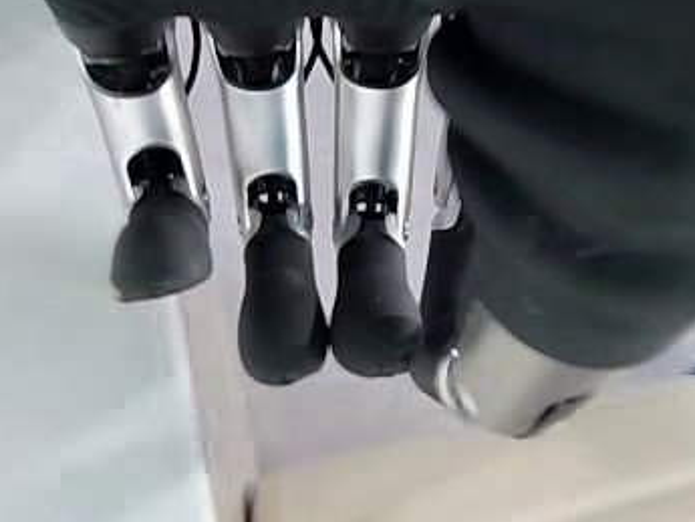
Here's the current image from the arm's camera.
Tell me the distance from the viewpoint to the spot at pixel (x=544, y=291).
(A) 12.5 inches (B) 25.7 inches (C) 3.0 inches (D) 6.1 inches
C
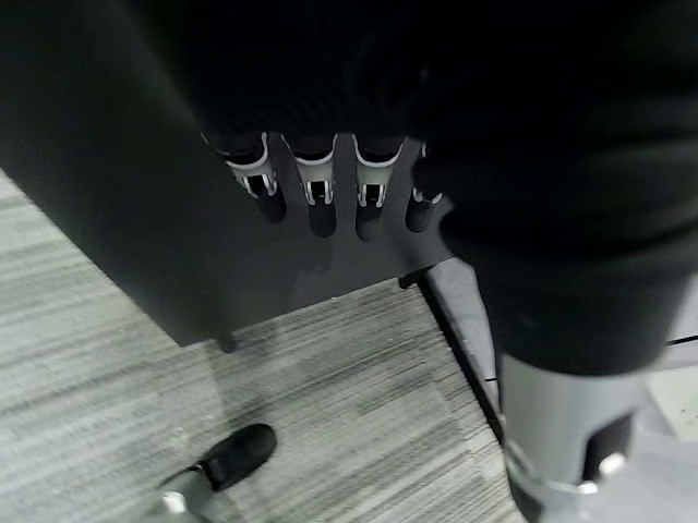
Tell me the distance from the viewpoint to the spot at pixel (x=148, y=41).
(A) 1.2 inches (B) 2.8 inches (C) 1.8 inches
B
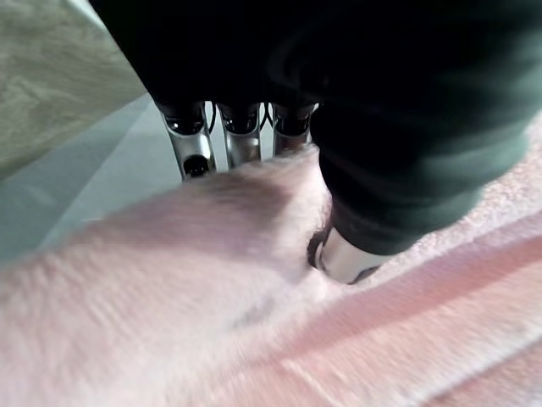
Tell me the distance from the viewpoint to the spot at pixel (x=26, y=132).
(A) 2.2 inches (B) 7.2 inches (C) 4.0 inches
B
